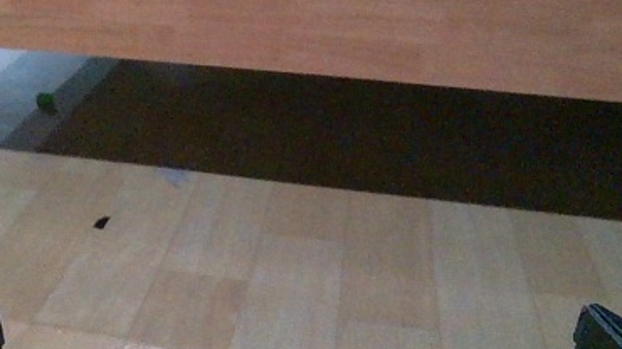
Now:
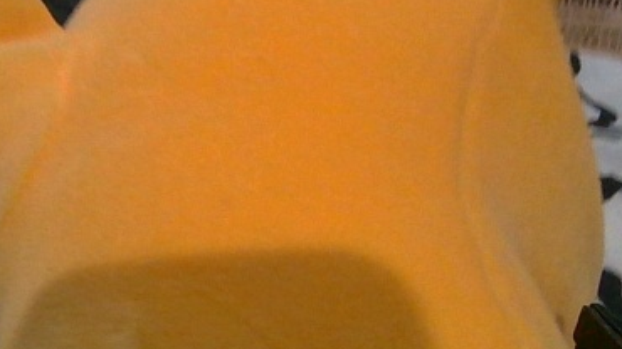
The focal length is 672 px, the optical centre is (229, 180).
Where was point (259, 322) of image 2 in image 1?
out of view
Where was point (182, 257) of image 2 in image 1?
out of view
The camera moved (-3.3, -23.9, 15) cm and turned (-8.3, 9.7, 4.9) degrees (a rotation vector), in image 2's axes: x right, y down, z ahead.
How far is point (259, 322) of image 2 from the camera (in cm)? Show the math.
In image 1: out of view, so can't triangulate
Depth by eye ≈ 7.5 cm
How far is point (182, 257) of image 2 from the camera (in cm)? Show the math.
In image 1: out of view, so can't triangulate
Depth by eye ≈ 8.1 cm
